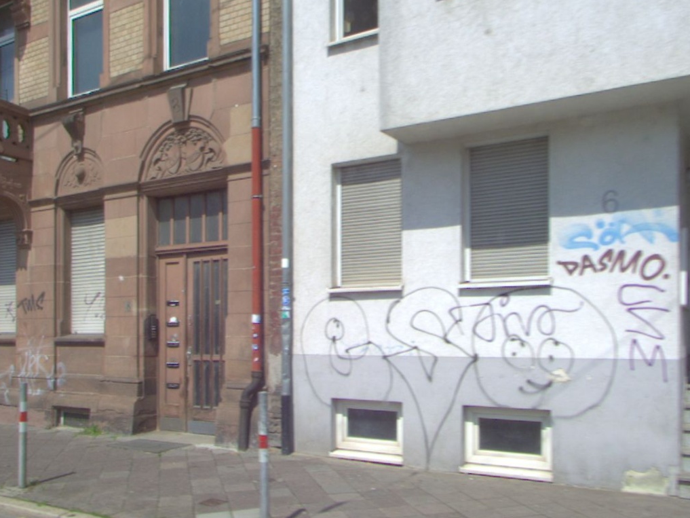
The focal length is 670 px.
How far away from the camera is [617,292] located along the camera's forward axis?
626 centimetres

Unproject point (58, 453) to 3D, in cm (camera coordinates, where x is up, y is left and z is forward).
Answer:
(-232, 357, 807)

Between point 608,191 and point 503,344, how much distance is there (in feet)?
5.65

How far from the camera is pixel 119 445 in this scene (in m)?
8.37

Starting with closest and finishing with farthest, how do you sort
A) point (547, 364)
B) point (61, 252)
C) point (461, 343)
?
point (547, 364), point (461, 343), point (61, 252)

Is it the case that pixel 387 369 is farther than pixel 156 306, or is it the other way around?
pixel 156 306

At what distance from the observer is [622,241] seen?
6.27 metres

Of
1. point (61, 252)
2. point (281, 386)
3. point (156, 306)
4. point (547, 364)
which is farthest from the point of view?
point (61, 252)

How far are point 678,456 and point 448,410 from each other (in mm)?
2185

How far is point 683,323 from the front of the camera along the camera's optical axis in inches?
239

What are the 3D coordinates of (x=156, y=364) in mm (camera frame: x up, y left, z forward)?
(-1469, 2751, 9590)

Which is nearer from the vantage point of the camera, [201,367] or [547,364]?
[547,364]

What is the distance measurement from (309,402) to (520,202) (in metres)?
3.27

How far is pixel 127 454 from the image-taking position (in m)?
7.85

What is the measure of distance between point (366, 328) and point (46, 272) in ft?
19.1

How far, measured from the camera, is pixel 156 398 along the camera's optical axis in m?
9.54

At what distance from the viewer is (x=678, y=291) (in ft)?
19.6

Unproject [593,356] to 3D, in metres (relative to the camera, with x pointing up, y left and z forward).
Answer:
(-0.89, -2.37, 6.29)

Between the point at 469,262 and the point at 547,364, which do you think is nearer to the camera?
the point at 547,364

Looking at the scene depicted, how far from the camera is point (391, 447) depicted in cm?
740

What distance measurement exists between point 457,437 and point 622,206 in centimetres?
272

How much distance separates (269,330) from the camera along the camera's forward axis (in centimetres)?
825

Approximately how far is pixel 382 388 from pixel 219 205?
351 centimetres
